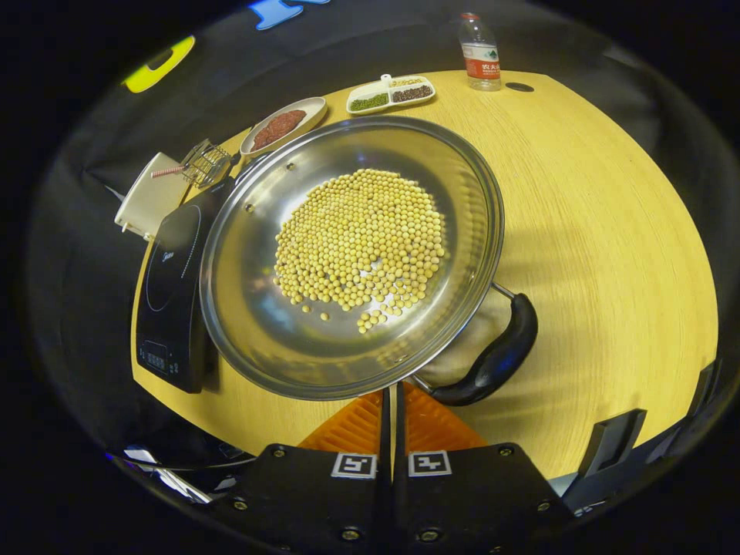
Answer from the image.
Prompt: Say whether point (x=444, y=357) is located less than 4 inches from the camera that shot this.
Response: Nope.

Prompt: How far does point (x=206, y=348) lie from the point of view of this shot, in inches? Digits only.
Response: 10

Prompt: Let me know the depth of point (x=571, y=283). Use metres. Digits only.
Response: 0.16

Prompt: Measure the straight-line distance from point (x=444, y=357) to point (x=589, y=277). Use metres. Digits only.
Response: 0.16

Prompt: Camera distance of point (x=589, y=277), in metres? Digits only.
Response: 0.16

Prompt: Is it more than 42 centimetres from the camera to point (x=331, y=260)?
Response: Nope.

